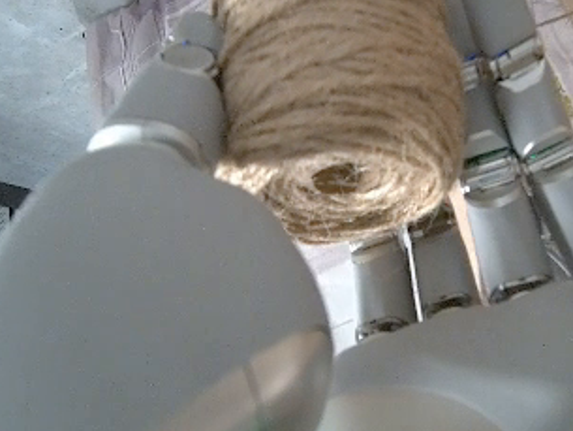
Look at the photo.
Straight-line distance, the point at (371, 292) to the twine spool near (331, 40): 3 inches.
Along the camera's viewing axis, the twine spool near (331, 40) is 3 inches out.
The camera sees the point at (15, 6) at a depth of 40 inches.
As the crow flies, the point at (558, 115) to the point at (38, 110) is 56 inches.
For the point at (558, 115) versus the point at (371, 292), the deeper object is the point at (371, 292).
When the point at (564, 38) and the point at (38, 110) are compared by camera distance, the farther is the point at (38, 110).
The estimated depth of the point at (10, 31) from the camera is 41 inches.
